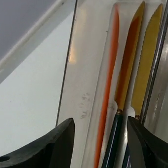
The gap between the jaw tips and the containers at 78,75 is about 10.8cm.
